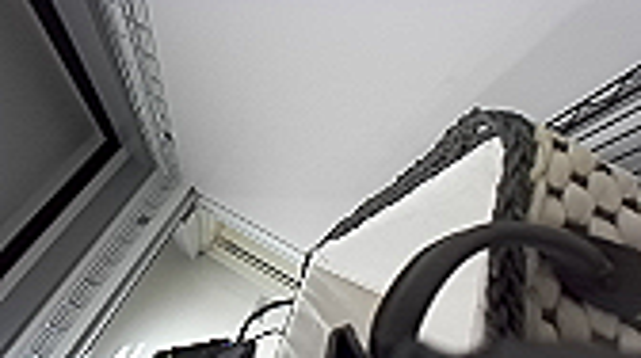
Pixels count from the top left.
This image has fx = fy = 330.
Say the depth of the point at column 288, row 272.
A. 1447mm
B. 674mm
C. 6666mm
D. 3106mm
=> D
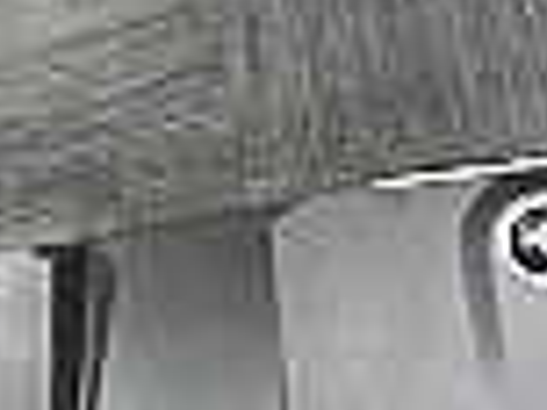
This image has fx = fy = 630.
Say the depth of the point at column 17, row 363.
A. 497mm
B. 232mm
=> A
